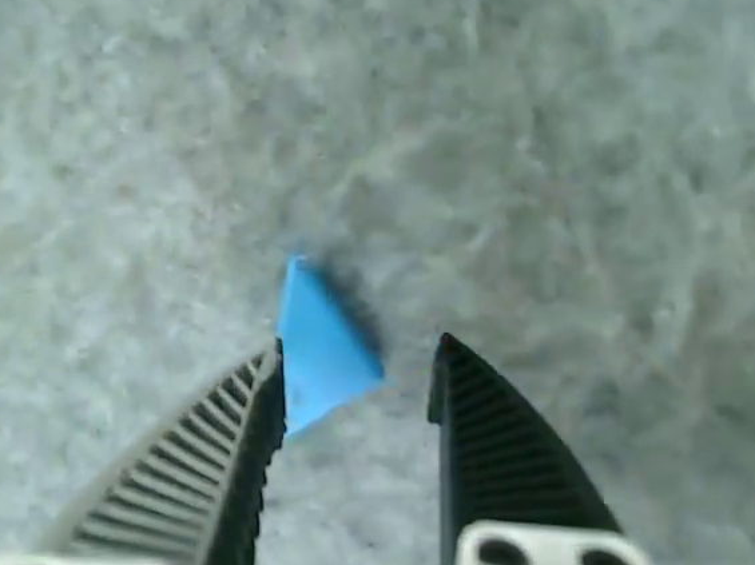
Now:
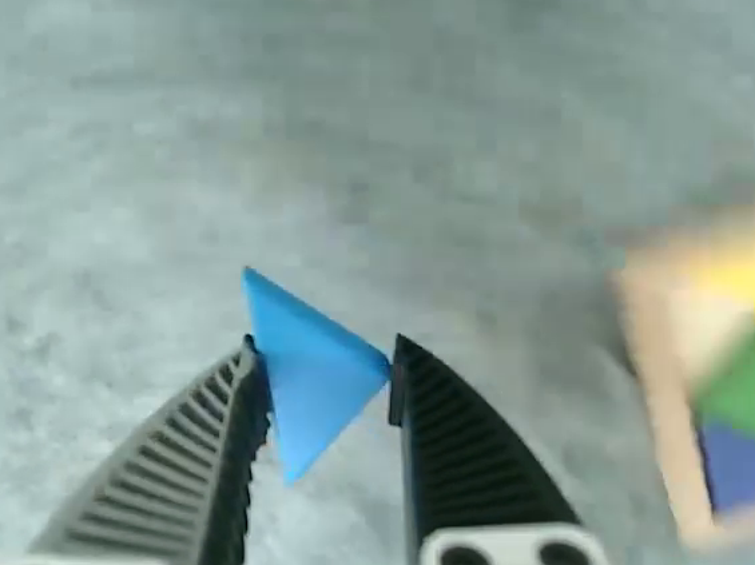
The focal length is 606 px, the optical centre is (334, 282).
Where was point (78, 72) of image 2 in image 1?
[161, 35]
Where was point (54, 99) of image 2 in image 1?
[132, 67]
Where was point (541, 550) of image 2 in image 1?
on the gripper
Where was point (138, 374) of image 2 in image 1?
hidden
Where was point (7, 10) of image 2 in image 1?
out of view
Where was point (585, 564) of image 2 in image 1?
on the gripper
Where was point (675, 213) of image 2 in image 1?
out of view
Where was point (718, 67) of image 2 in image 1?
out of view
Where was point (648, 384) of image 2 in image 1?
out of view
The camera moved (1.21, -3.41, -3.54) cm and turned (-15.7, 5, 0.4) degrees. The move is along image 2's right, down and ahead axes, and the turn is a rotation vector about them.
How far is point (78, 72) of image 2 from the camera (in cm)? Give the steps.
Same point in image 1: (161, 35)
Lens distortion: small
Without the rotation = (161, 35) rotated by (15.7, -5, -0.4) degrees = (62, -201)
Shift in y = -201 - 72 = -273 px
Pixels from centre = -201 - 282 = -483 px
Depth = (focal length × move down - pixels from centre × move ahead) / shift = (606 × (-3.41) - (-483) × (-3.54)) / (-273) = (-2066.46 - 1709.82) / (-273) = -3776.28 / (-273) = 13.8 cm
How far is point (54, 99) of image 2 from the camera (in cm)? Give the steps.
Same point in image 1: (132, 67)
Lens distortion: small
Without the rotation = (132, 67) rotated by (15.7, -5, -0.4) degrees = (31, -157)
Shift in y = -157 - 99 = -256 px
Pixels from centre = -157 - 282 = -439 px
Depth = (focal length × move down - pixels from centre × move ahead) / shift = (606 × (-3.41) - (-439) × (-3.54)) / (-256) = (-2066.46 - 1554.06) / (-256) = -3620.52 / (-256) = 14.1 cm
